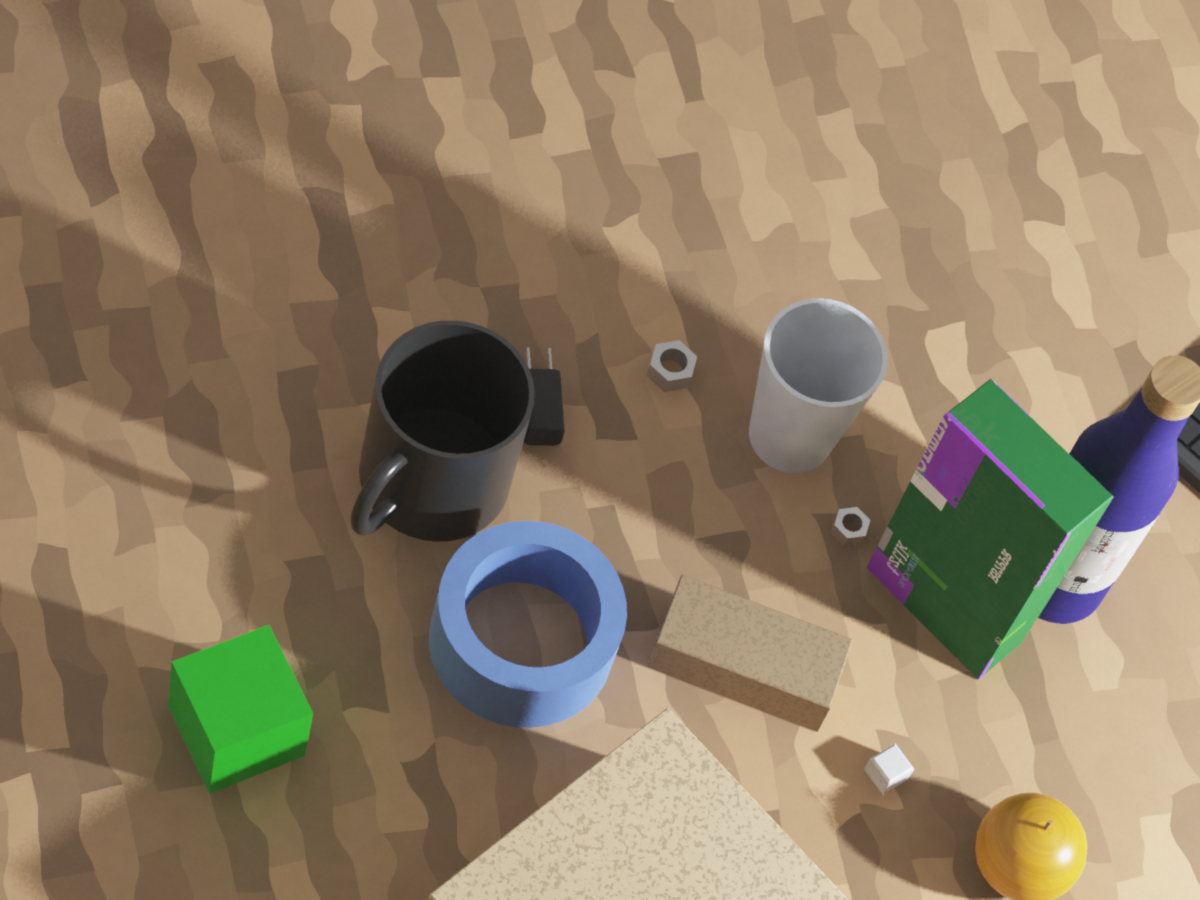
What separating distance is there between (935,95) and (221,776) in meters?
0.664

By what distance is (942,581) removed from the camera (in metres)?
1.785

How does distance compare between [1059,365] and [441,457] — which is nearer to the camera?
[441,457]

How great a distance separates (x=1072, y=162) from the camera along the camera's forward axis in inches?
79.18

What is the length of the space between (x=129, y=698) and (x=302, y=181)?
358 mm

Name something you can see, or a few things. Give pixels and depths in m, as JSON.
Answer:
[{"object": "box", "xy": [987, 528], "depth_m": 1.718}]

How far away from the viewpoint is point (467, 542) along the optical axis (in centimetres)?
175.5

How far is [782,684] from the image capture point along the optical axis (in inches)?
69.26

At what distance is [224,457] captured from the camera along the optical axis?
1.811 meters

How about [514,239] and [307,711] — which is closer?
[307,711]

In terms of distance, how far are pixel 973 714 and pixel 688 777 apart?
0.218 m

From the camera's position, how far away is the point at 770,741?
1.778 metres

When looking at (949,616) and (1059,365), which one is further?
(1059,365)

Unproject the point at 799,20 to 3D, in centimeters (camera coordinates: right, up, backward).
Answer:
(12.8, 27.6, -203.2)

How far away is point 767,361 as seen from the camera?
1785mm

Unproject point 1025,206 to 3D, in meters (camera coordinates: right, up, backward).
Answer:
(0.267, 0.153, -1.988)

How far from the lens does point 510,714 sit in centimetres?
174.4

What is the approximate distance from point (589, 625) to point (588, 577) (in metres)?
0.036
